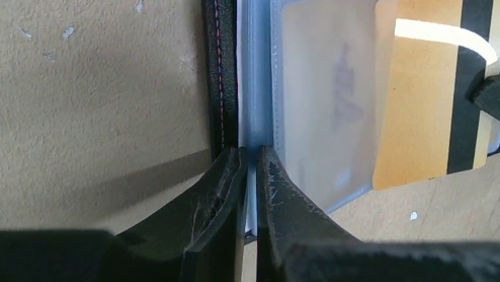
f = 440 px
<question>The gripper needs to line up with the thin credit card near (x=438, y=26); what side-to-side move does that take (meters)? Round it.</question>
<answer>Something like 0.07 m to the right.</answer>
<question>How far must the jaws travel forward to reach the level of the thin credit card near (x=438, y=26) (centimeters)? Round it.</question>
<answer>Looks like 4 cm.</answer>
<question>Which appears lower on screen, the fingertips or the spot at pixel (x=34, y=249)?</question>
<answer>In the picture, the spot at pixel (x=34, y=249) appears lower than the fingertips.</answer>
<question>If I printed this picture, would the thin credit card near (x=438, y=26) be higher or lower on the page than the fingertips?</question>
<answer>In the picture, the thin credit card near (x=438, y=26) appears higher than the fingertips.</answer>
